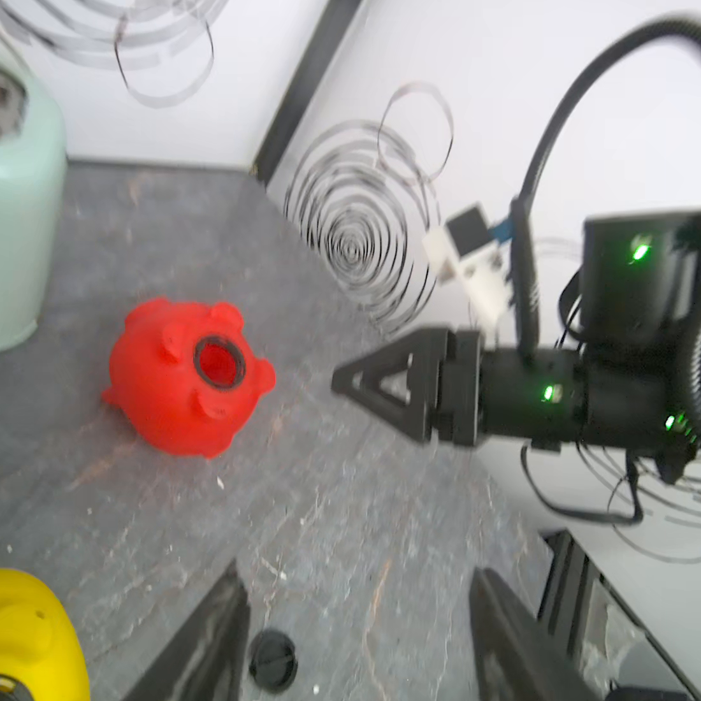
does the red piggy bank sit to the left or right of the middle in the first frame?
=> left
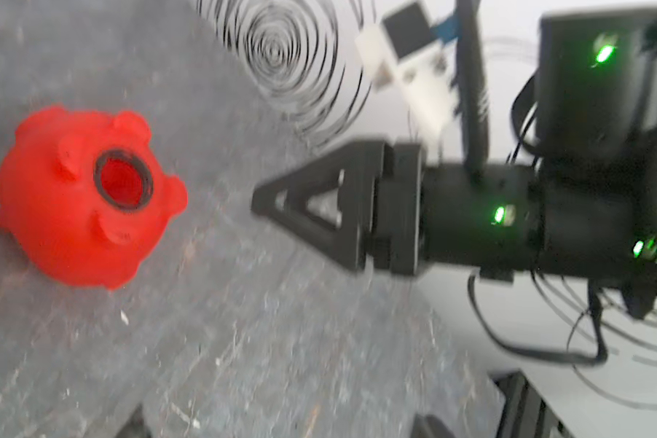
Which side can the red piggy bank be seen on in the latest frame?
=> left
